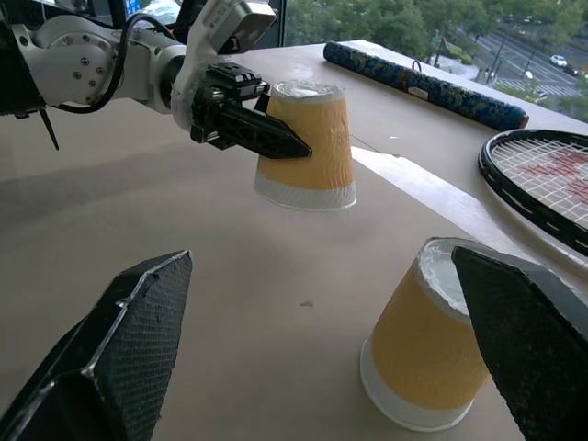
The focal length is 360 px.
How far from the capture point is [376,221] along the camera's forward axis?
32.7 centimetres

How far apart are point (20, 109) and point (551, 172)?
0.520m

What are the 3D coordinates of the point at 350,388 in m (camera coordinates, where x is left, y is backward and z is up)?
(-0.035, -0.206, -0.096)

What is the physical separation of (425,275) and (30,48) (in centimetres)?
29.9

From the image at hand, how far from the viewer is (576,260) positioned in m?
0.302

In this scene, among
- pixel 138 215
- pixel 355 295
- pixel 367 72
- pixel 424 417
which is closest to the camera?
pixel 424 417

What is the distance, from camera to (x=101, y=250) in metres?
0.276

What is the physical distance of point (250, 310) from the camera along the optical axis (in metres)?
0.243

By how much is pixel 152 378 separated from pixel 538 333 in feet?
0.249

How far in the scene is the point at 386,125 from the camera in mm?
497

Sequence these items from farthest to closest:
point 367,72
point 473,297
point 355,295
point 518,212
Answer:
1. point 367,72
2. point 518,212
3. point 355,295
4. point 473,297

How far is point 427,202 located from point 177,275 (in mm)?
316

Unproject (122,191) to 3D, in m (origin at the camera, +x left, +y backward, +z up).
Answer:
(0.154, -0.334, 0.027)

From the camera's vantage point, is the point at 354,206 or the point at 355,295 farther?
the point at 354,206

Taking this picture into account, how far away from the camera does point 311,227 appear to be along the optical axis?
0.314 m

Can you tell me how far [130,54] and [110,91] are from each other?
0.033 meters

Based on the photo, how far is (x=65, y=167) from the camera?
358 millimetres

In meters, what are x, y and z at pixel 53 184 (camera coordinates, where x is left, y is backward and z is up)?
(0.220, -0.336, 0.034)

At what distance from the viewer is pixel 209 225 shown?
1.002 feet

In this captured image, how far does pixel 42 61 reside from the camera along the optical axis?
0.843 feet

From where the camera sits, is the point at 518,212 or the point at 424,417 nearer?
the point at 424,417

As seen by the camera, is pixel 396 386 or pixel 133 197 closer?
pixel 396 386
